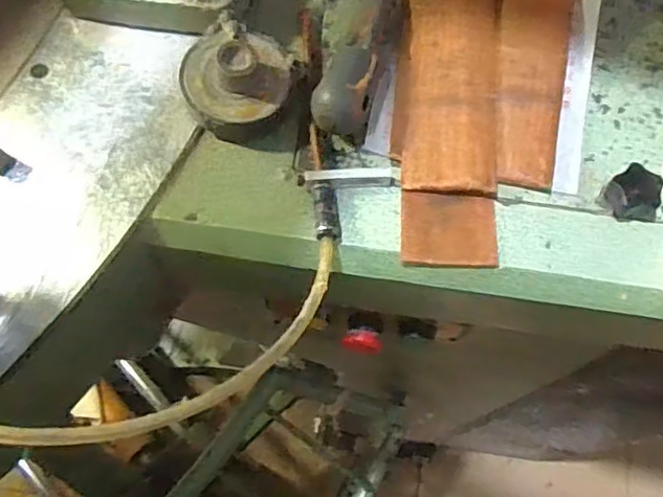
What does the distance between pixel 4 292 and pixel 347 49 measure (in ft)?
0.783

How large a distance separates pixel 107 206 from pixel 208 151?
0.221 ft

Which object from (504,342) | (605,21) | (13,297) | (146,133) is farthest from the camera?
(504,342)

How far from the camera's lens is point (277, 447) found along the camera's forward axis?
4.895ft

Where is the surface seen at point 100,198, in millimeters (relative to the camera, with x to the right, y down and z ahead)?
(-134, -29, 373)

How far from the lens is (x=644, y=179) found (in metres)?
0.364

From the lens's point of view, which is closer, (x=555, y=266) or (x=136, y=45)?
(x=555, y=266)

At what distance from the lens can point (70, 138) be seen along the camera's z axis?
1.270ft

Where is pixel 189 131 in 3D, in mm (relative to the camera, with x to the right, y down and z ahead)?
(-87, -72, 391)

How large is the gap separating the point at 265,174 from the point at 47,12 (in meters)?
0.187

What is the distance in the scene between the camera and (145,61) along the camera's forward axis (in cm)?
40.8

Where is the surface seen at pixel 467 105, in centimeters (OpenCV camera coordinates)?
(8.4, -8.8, 38.6)

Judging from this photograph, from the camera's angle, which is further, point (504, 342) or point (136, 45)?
point (504, 342)

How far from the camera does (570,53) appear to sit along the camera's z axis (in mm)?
408

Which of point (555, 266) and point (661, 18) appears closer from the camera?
point (555, 266)

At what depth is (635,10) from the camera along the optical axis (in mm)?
435

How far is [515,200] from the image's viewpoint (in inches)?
14.98

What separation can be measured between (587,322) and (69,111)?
42.2 cm

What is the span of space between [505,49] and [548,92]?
3.9 centimetres

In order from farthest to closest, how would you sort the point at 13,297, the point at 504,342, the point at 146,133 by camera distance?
the point at 504,342 > the point at 146,133 > the point at 13,297

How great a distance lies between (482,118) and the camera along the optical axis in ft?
1.258

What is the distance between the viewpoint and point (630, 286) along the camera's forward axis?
36.0 centimetres

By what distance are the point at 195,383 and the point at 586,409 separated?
1.091m
